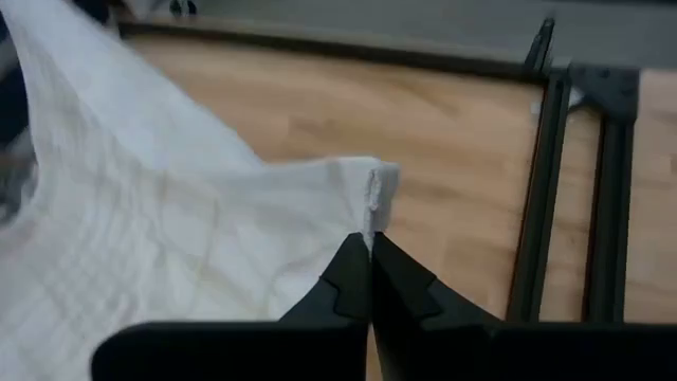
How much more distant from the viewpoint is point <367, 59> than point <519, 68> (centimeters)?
6.0

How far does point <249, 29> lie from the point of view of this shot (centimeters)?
48.5

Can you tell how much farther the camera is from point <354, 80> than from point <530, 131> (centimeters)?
6.9

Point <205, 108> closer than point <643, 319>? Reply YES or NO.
NO

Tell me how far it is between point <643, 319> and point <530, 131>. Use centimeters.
18.9

